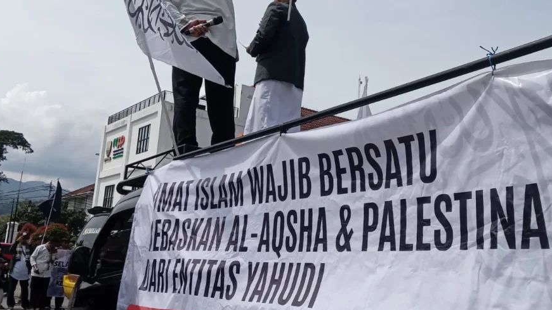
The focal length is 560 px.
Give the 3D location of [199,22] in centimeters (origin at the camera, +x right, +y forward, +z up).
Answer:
(-55, 403, 95)

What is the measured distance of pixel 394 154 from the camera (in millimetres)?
2007

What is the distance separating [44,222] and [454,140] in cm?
3776

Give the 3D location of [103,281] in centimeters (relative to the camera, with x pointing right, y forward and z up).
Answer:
(-113, 378, -83)

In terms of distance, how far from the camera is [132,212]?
3.76 metres

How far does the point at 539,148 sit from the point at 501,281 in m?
0.39

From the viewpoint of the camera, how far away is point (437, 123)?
6.14 feet

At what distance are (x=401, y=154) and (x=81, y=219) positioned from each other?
38.0 metres

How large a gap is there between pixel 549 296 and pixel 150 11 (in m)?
3.14

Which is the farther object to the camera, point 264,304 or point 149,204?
point 149,204

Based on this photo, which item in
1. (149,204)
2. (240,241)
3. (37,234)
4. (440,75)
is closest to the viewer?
(440,75)

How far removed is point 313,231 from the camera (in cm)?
227

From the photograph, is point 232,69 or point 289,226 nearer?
point 289,226

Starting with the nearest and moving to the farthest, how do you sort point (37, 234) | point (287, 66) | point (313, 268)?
1. point (313, 268)
2. point (287, 66)
3. point (37, 234)

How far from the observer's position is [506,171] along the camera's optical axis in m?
1.63

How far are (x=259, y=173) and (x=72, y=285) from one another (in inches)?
88.1

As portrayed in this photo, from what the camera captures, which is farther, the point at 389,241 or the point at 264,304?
the point at 264,304

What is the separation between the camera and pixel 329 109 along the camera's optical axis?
229 cm

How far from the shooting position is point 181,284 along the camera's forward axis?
9.58ft

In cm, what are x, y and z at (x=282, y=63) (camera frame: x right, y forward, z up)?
(5, 418, 69)

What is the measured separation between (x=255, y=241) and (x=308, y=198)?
0.37m

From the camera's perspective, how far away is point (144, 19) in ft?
12.6

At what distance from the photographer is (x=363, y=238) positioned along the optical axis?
205cm
